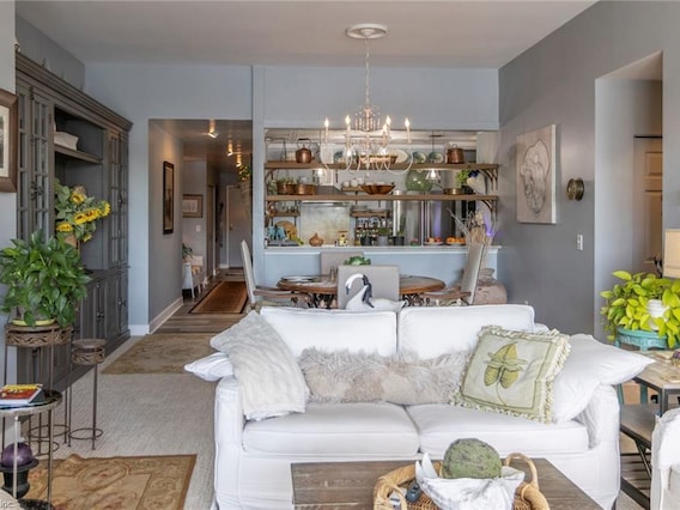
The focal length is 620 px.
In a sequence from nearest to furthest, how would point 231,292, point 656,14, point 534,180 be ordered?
point 656,14
point 534,180
point 231,292

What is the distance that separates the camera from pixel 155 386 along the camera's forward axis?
4937 millimetres

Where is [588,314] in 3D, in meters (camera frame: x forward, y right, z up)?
(4.85, 1.95, -0.46)

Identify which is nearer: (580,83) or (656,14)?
(656,14)

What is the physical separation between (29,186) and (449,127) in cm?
437

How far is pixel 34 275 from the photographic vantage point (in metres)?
3.21

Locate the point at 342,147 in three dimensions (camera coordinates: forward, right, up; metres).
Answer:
(8.60, 0.04, 1.48)

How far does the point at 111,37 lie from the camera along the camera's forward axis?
5.68 m

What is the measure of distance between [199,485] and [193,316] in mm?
5649

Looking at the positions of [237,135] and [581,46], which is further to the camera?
[237,135]

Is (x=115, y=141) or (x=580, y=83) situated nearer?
(x=580, y=83)

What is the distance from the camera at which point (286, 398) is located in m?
2.64

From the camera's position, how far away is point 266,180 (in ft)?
22.9

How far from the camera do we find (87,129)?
599 cm

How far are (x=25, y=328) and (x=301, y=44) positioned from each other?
12.2 ft

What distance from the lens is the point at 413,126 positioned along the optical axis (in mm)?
6858

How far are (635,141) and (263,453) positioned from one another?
3722 mm

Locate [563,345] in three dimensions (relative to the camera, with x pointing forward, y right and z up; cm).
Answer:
(270, 97, -39)

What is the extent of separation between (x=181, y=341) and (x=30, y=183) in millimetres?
2855

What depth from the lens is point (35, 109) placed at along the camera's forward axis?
4295mm

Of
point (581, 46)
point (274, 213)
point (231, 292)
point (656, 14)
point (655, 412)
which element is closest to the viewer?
point (655, 412)

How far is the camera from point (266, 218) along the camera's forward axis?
711cm

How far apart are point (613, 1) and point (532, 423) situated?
3.27 meters
